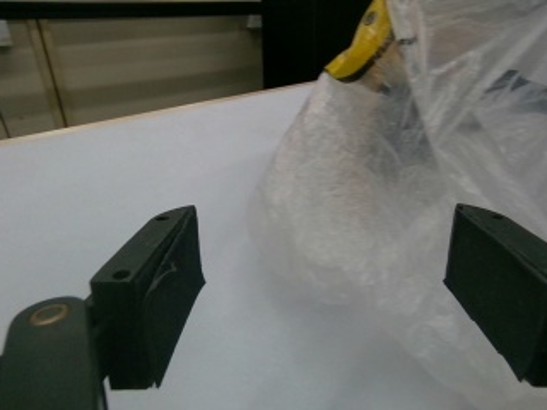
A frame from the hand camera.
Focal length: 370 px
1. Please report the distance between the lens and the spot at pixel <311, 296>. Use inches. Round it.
Estimated at 10 in.
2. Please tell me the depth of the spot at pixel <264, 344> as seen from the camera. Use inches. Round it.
Looks like 8 in.
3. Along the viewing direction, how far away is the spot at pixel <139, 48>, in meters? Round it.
Estimated at 1.59 m.
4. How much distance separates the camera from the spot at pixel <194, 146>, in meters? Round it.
About 0.42 m.
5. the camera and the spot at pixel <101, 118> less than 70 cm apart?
no
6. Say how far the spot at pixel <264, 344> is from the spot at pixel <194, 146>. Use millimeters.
It comes to 267 mm.
